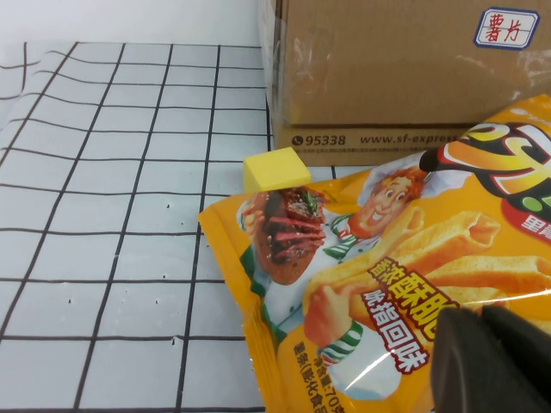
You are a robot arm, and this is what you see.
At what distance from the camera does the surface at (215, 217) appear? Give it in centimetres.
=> 32 cm
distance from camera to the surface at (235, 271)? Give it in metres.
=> 0.29 m
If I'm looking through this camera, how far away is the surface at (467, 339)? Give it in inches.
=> 4 in
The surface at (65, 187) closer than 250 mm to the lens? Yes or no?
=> No
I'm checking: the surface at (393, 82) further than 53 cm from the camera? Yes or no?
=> No
